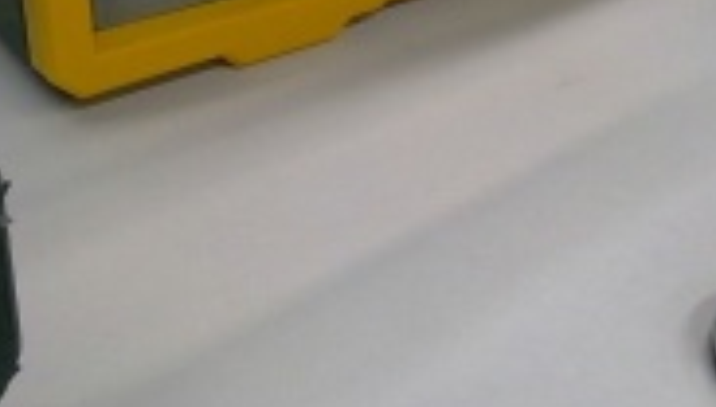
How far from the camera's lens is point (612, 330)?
0.249 metres

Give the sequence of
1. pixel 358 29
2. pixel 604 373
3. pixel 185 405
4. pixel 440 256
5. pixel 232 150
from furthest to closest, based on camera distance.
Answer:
pixel 358 29
pixel 232 150
pixel 440 256
pixel 604 373
pixel 185 405

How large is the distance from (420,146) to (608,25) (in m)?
0.149

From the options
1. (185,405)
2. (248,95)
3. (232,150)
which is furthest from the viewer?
(248,95)

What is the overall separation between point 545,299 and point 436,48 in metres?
0.150

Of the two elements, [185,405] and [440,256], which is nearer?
[185,405]

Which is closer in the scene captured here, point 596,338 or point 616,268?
point 596,338

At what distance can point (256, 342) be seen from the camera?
232 mm

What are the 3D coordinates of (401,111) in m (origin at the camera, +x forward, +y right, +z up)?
(0.328, 0.016, 0.036)

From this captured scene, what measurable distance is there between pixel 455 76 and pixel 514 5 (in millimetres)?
82

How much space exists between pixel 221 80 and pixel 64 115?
0.062 meters

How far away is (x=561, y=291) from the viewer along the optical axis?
0.261 meters

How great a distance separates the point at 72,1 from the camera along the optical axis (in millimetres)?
270

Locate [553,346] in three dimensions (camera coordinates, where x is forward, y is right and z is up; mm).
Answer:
(243, 54, -39)

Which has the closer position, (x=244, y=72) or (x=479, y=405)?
(x=479, y=405)

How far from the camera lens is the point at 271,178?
0.945 ft

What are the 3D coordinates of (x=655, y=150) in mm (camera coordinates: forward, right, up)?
(325, 112, 20)

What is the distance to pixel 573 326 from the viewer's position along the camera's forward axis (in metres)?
0.250

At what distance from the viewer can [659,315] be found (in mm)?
257

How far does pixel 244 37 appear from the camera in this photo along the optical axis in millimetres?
329

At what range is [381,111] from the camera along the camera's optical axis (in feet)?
1.072

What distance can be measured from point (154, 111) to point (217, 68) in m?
0.039

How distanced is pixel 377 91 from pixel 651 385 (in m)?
0.156
